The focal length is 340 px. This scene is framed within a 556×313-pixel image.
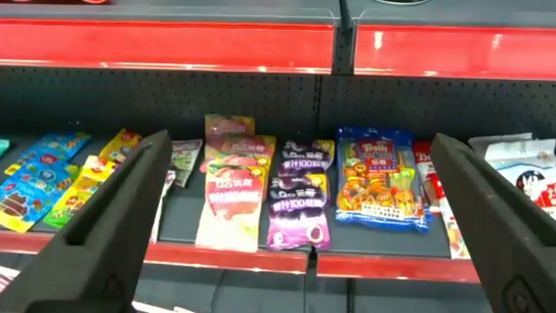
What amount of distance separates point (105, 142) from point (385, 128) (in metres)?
0.637

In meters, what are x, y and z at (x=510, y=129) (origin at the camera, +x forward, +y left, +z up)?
(0.731, -0.511, 0.060)

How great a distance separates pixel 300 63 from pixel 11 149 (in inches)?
31.59

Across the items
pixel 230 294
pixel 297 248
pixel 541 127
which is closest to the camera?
pixel 297 248

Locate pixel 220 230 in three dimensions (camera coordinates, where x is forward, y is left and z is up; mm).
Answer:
(598, 102, -133)

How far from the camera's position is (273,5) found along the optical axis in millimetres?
293

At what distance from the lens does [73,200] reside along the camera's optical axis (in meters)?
0.649

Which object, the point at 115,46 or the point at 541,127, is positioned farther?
the point at 541,127

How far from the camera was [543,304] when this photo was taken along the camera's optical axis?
7.1cm

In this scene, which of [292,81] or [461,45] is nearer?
[461,45]

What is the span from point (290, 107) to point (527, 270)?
2.148 ft

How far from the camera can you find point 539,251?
0.248 feet

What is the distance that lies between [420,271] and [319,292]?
0.409 m

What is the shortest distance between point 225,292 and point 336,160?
0.514 metres

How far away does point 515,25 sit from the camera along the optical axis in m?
0.259

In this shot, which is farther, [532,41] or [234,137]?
[234,137]

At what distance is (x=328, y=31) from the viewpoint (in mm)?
272

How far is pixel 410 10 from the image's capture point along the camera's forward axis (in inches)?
11.13

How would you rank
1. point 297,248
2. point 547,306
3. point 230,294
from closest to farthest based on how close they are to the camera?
point 547,306
point 297,248
point 230,294

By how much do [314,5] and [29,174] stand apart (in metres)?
0.710

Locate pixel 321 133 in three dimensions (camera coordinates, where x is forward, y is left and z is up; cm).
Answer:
(76.2, -9.8, 5.2)

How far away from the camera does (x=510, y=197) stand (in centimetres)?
9.1

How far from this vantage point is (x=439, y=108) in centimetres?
69.7
